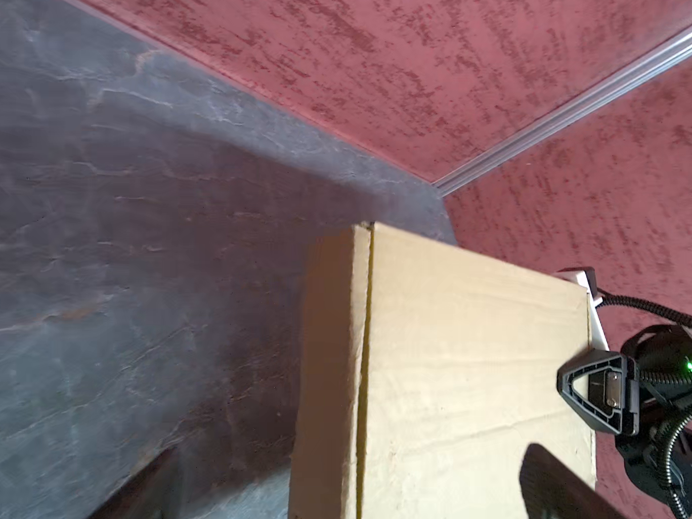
**Question:** which one is more distant the spot at (33, 279) or the spot at (568, 313)
**Answer:** spot at (568, 313)

**Question:** Which object lies further away from the lens, the spot at (199, 1) or the spot at (6, 213)?
**Answer:** spot at (199, 1)

**Question:** I'm wondering how far the spot at (199, 1) is from the spot at (568, 313). Answer in millimeters. Leave out the unit.
**Answer:** 455

**Question:** The spot at (483, 274) vs the spot at (574, 55), which is nearer the lens?
**Answer:** spot at (483, 274)

**Question:** Let me know the depth of the spot at (202, 500). Answer in millimeters. Leave out the unit.
**Answer:** 234

